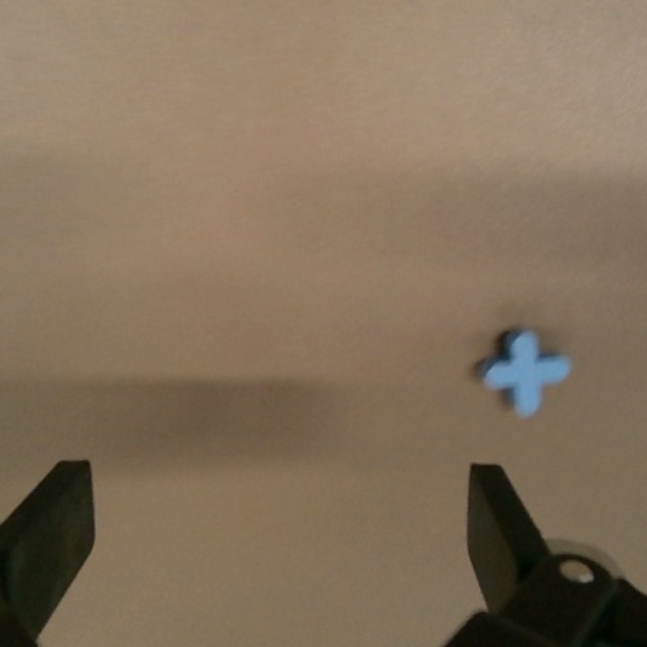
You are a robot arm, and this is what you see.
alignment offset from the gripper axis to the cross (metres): 0.080 right / 0.017 up
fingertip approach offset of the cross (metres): 0.058
